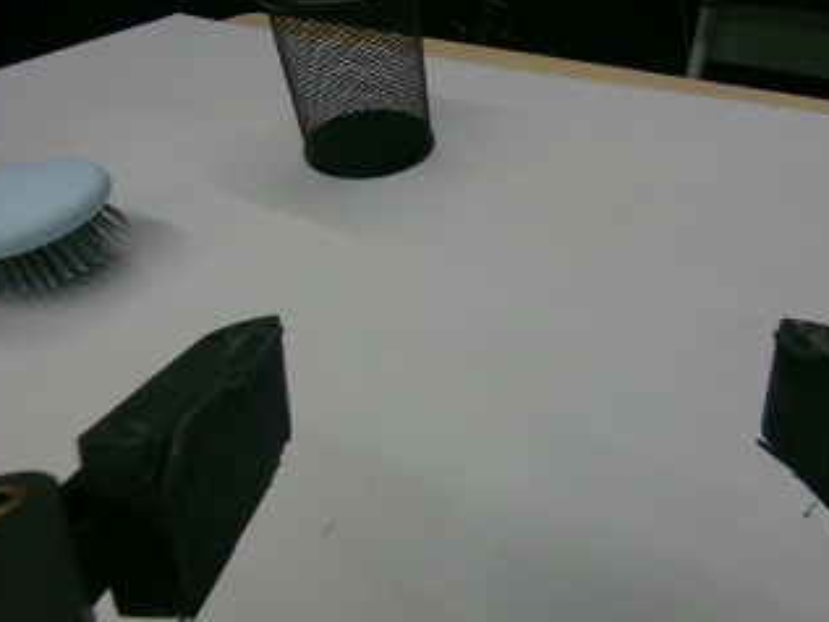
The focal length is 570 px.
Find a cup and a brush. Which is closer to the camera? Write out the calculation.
Cup: at (346, 35), depth ≈ 28.4 cm
Brush: at (24, 228), depth ≈ 23.6 cm
Compare the depths: 23.6 < 28.4
Answer: brush
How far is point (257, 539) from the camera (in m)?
0.177
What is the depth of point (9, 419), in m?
0.213
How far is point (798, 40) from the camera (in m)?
1.441
